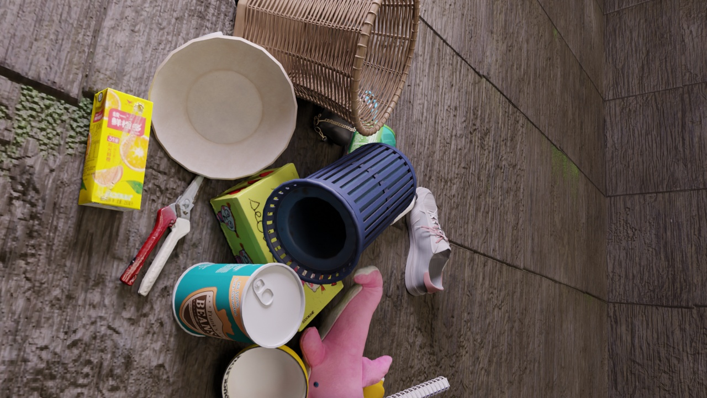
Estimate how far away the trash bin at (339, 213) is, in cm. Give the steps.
Edge pixels: (387, 144), (283, 264)
Physical size parallel to the image plane ≈ 22.7 cm
Size in the image = sqrt((387 - 283)^2 + (264 - 144)^2) = 159 px
Focal length ≈ 510 px
Distance from the camera = focal length * physical size / size in the image = 510 * 22.7 / 159 = 72.8 cm
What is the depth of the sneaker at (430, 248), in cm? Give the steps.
Edge pixels: (424, 187), (418, 295)
Physical size parallel to the image plane ≈ 23.1 cm
Size in the image = sqrt((424 - 418)^2 + (295 - 187)^2) = 108 px
Distance from the camera = focal length * physical size / size in the image = 510 * 23.1 / 108 = 109.1 cm
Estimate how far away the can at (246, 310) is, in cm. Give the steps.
Edge pixels: (173, 289), (304, 310)
Physical size parallel to the image plane ≈ 17.0 cm
Size in the image = sqrt((304 - 173)^2 + (310 - 289)^2) = 133 px
Distance from the camera = focal length * physical size / size in the image = 510 * 17.0 / 133 = 65.2 cm
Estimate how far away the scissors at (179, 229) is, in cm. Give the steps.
Edge pixels: (204, 177), (138, 293)
Physical size parallel to the image plane ≈ 17.2 cm
Size in the image = sqrt((204 - 138)^2 + (293 - 177)^2) = 133 px
Distance from the camera = focal length * physical size / size in the image = 510 * 17.2 / 133 = 66.0 cm
